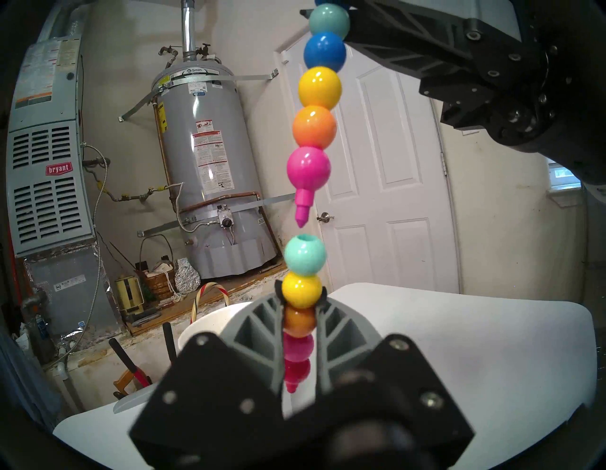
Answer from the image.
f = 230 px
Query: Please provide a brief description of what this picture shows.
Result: A robotic gripper in a utility area or garage holds a string of colourful beads, with a second string held above it by another black mechanism, in front of a white table, a door and a water heater.
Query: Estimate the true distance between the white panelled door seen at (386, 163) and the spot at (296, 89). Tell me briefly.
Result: Just about 0.79 m.
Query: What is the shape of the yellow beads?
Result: Round, like a sphere
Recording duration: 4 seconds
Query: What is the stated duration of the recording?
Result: The stated duration of the recording is 4 seconds.
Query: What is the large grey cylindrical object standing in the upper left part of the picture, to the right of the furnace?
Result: A water heater
